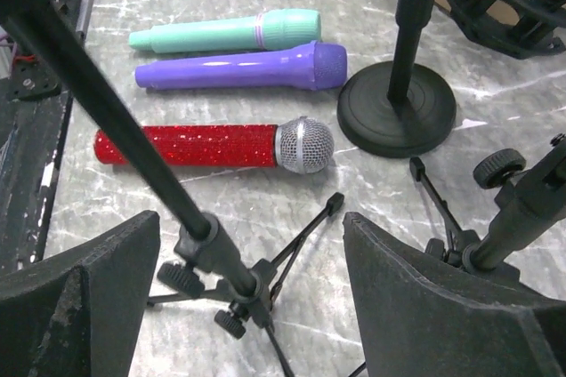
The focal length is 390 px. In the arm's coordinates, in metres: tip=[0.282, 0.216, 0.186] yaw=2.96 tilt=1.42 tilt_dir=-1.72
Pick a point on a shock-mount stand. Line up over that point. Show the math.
Shock-mount stand: at (185, 277)
Spot straight below the gripper: (294, 315)
Error right in the image ≈ -0.046 m
Error up in the image ≈ -0.003 m
Image right, in the arm's axes = (cos(yaw), sin(yaw)) = (cos(2.96), sin(2.96)) = (-0.984, 0.181)
Image up, in the arm's axes = (-sin(yaw), cos(yaw)) = (-0.181, -0.984)
Move = error right × image right + error up × image up = -0.046 × (-0.984, 0.181) + (-0.003) × (-0.181, -0.984) = (0.046, -0.005) m
Target = tip + move = (0.282, 0.216) + (0.046, -0.005) = (0.328, 0.211) m
Length of the move = √(0.046² + (-0.005)²) = 0.046 m
Already lined up (within 0.02 m)? 0.046 ≥ 0.02, so no
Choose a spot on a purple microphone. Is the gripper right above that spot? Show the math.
Purple microphone: at (305, 68)
Spot straight below the gripper: (294, 315)
Error right in the image ≈ 0.022 m
Error up in the image ≈ 0.222 m
Image right, in the arm's axes = (cos(yaw), sin(yaw)) = (cos(2.96), sin(2.96)) = (-0.984, 0.181)
Image up, in the arm's axes = (-sin(yaw), cos(yaw)) = (-0.181, -0.984)
Move = error right × image right + error up × image up = 0.022 × (-0.984, 0.181) + 0.222 × (-0.181, -0.984) = (-0.062, -0.214) m
Target = tip + move = (0.282, 0.216) + (-0.062, -0.214) = (0.220, 0.002) m
Length of the move = √((-0.062)² + (-0.214)²) = 0.223 m
Lined up (within 0.02 m)? 0.223 ≥ 0.02, so no
